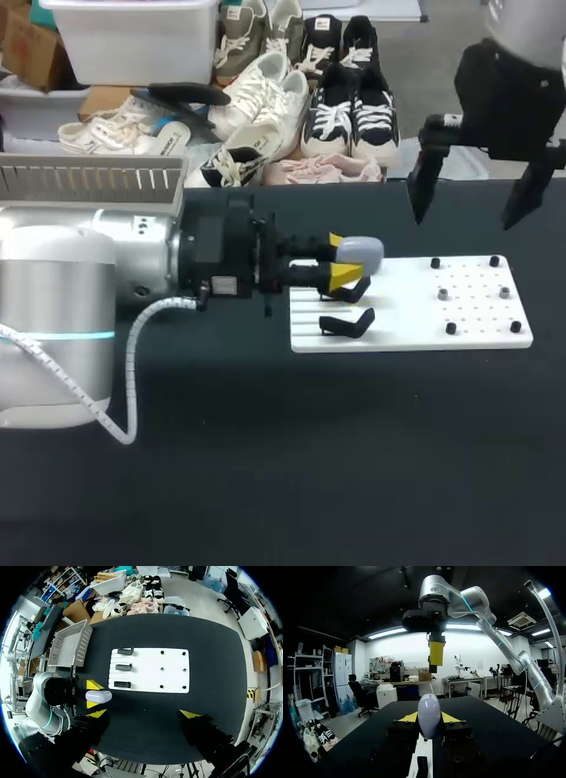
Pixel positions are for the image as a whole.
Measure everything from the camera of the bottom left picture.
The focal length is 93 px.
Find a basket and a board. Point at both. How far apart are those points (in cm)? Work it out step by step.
Basket: at (67, 645), depth ≈ 44.1 cm
Board: at (152, 677), depth ≈ 32.4 cm
Offset in the image plane ≈ 58.0 cm
Depth offset = 44.1 − 32.4 = 11.7 cm
Total distance = √(offset in the image plane² + depth offset²) = √(58.0² + 11.7²) = 59.2 cm
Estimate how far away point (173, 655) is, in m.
0.32
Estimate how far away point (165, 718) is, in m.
0.31
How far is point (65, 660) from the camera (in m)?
0.43
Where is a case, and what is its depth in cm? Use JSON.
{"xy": [99, 695], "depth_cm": 15.9}
